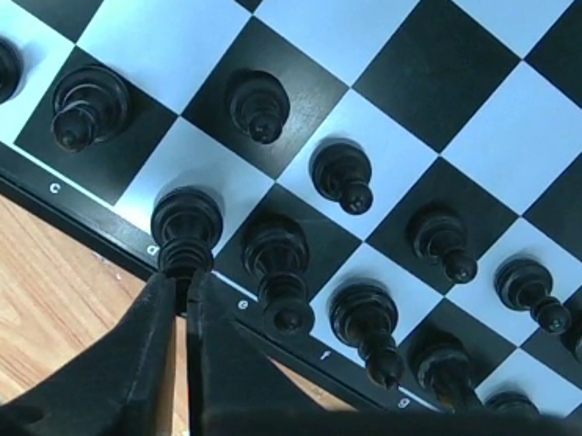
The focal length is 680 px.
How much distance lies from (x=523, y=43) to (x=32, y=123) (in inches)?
5.01

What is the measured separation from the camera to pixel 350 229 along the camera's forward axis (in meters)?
0.192

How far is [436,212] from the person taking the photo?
19.2 centimetres

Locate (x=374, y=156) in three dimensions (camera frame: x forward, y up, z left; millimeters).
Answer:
(184, 17, -22)

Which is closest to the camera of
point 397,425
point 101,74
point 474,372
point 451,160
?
point 397,425

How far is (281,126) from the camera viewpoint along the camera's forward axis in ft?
0.541

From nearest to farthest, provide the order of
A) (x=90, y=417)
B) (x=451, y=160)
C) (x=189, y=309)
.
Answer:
1. (x=90, y=417)
2. (x=189, y=309)
3. (x=451, y=160)

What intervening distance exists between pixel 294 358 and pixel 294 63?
88 millimetres

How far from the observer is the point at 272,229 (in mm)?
187

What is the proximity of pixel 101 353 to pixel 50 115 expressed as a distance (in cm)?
9.3

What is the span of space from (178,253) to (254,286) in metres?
0.037

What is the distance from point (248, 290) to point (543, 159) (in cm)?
8.9

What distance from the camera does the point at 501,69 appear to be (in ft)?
0.589

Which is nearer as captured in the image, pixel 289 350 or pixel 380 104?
pixel 380 104

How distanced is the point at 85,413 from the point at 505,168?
148 mm

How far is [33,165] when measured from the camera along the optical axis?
17.2 cm

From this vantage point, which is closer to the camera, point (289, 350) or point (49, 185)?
point (49, 185)

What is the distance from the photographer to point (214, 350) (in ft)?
0.318

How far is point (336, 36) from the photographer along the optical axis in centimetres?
17.0

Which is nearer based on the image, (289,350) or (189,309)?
(189,309)

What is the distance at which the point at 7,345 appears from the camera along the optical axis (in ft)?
0.694

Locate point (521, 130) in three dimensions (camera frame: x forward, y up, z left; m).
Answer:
(0.187, 0.023, -0.061)

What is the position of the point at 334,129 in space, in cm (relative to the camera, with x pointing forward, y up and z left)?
(18.0, 2.3, -1.1)
